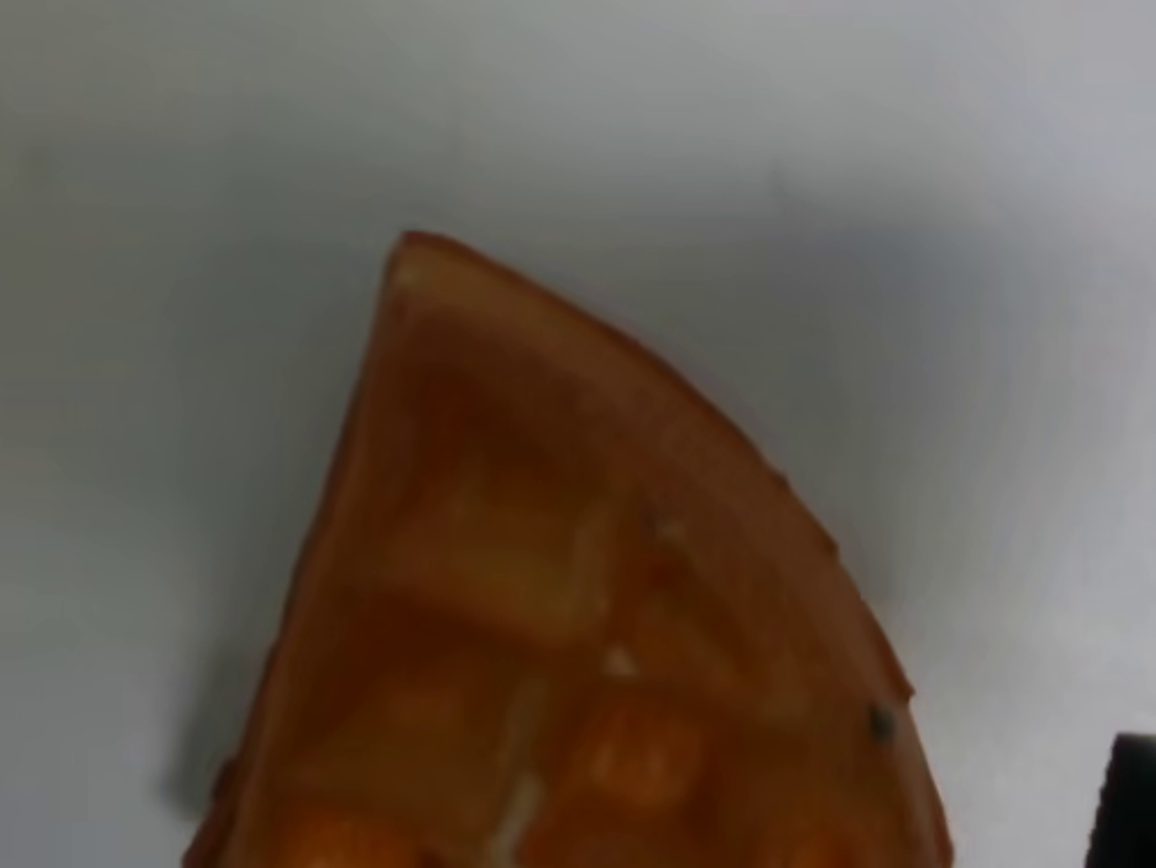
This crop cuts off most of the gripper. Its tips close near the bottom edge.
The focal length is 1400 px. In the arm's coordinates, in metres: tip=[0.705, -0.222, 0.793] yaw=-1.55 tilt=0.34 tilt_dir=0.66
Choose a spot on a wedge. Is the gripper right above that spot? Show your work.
Wedge: pixel (584, 744)
Spot straight below the gripper: (540, 804)
Gap right in the image ≈ 0.004 m
Gap up in the image ≈ 0.006 m
Image right, in the arm's axes = (cos(yaw), sin(yaw)) = (cos(-1.55), sin(-1.55)) = (0.021, -1.000)
Image up, in the arm's axes = (-sin(yaw), cos(yaw)) = (1.000, 0.021)
Move = gap right * image right + gap up * image up = 0.004 * (0.021, -1.000) + 0.006 * (1.000, 0.021) = (0.006, -0.004) m
New position = tip + move = (0.705, -0.222) + (0.006, -0.004) = (0.711, -0.226) m
Length of the move = sqrt(0.006^2 + (-0.004)^2) = 0.007 m
Lined up (within 0.02 m)? 0.007 < 0.02, so yes
